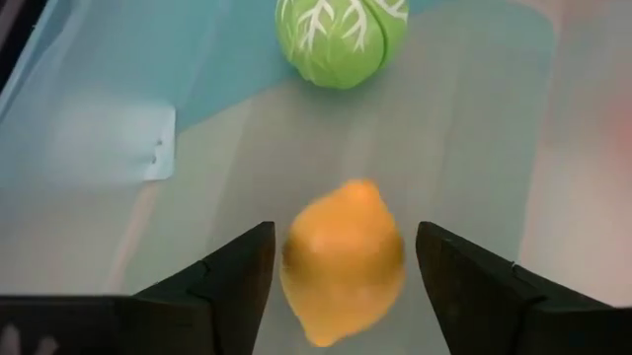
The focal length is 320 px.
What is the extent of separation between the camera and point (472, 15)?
0.164m

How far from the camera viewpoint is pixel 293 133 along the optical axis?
14.9 cm

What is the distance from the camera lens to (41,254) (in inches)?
5.13

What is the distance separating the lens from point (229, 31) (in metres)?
0.156

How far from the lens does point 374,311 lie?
10.7cm

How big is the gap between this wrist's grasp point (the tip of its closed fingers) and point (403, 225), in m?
0.044

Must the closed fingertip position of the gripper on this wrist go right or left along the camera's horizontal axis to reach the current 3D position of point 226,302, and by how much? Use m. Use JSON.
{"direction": "left", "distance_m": 0.029}

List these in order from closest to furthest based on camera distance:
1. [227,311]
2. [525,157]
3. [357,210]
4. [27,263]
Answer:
[227,311]
[357,210]
[27,263]
[525,157]

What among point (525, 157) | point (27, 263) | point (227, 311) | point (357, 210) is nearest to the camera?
point (227, 311)

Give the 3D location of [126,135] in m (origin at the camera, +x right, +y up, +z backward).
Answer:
(-0.085, 0.020, -0.140)

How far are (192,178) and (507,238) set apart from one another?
0.145 meters

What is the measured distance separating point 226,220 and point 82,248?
0.059 metres

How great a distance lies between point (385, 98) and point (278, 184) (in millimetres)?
66

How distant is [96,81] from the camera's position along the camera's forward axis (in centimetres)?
14.2

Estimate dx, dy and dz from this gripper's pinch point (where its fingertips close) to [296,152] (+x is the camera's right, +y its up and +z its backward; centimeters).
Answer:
(-2.0, 3.2, -3.8)

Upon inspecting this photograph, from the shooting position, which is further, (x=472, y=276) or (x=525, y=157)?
(x=525, y=157)

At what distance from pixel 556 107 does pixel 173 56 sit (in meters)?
0.188

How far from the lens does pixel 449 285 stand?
83mm

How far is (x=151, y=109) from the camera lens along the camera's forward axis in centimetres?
14.3

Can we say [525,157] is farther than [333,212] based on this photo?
Yes

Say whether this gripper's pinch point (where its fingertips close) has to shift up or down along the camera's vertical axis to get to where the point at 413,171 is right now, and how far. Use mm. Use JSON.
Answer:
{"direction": "up", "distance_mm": 24}

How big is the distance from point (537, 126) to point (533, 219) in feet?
0.150

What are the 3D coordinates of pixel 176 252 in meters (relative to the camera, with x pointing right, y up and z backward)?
(-0.062, -0.031, -0.137)

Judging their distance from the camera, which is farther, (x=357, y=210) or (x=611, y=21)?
(x=611, y=21)

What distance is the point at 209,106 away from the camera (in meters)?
0.149

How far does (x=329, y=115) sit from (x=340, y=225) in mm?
65

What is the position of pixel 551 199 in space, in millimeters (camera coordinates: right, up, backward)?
(109, -9, -149)
